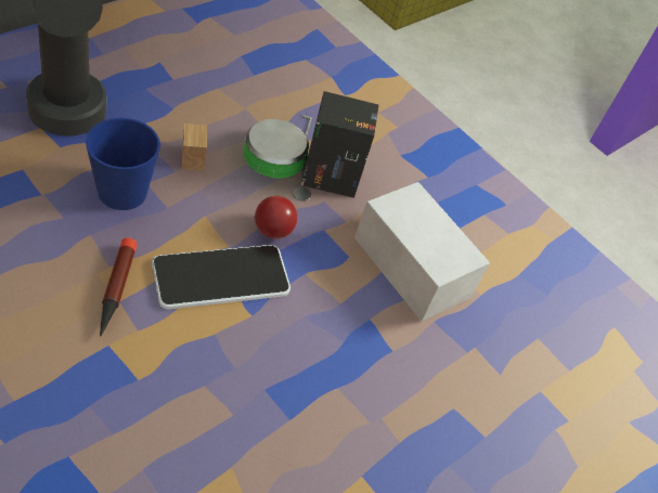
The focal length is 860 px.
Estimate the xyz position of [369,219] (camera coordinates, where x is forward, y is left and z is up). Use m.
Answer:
(1.056, -0.049, 0.033)

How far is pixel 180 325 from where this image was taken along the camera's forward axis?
3.169 ft

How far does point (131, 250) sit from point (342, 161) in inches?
11.36

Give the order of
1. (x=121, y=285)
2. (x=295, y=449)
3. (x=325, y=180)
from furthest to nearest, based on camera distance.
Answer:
(x=325, y=180)
(x=121, y=285)
(x=295, y=449)

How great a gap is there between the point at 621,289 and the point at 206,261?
548 mm

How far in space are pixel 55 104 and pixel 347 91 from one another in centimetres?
42.3

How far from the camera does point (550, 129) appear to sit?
7.707ft

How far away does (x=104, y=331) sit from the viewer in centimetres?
94.2

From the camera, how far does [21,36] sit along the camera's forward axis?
47.93 inches

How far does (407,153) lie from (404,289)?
259 millimetres

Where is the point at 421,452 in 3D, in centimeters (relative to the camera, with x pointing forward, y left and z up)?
(92.4, -10.0, -22.3)

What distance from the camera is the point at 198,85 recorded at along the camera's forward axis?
4.024 ft

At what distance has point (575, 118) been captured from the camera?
7.880ft

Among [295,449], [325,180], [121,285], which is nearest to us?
[295,449]

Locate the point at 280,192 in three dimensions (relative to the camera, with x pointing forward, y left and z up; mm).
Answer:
(1126, 64, 71)

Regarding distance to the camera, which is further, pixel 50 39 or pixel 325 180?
pixel 325 180

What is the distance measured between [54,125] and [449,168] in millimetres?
537

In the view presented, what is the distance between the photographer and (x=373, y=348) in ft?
3.27

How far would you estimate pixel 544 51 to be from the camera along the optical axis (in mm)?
2582

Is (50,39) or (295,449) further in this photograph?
(50,39)

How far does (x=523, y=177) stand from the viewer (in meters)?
2.20

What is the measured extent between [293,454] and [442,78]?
1.69 m
